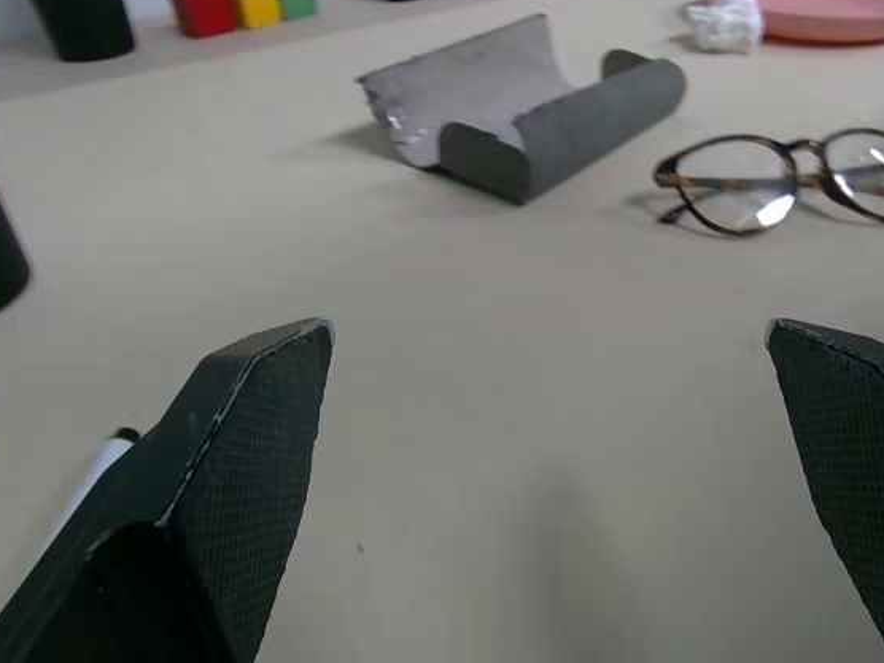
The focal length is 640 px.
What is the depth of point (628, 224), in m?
0.270
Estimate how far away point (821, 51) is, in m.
0.479
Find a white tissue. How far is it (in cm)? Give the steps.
Location: (730, 23)
Edge pixels: (697, 39), (759, 10)
Span in the image = sqrt((759 - 697)^2 + (39 - 10)^2) = 68 px
True span ≈ 5.0 cm
Distance from the camera = focal length * true span / span in the image = 640 * 5.0 / 68 = 47.1 cm
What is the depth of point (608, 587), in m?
0.139
